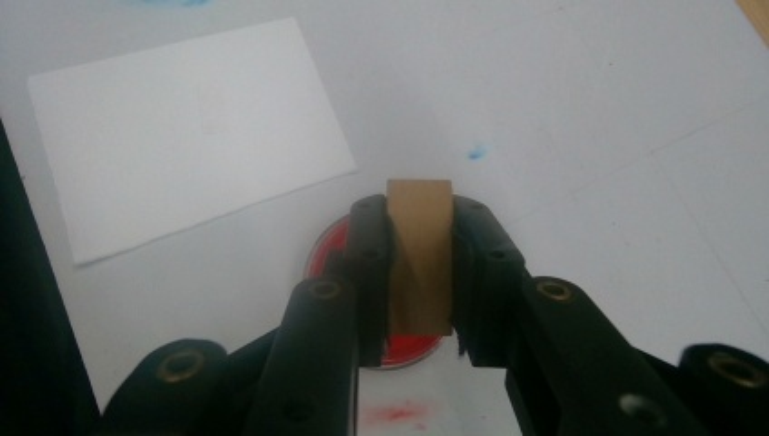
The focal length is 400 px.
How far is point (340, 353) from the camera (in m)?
0.058
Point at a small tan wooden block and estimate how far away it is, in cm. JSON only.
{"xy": [418, 238], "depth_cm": 9.4}
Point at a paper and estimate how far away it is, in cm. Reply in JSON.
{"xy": [189, 128], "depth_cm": 21.1}
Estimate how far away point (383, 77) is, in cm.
24.0
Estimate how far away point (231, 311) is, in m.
0.192
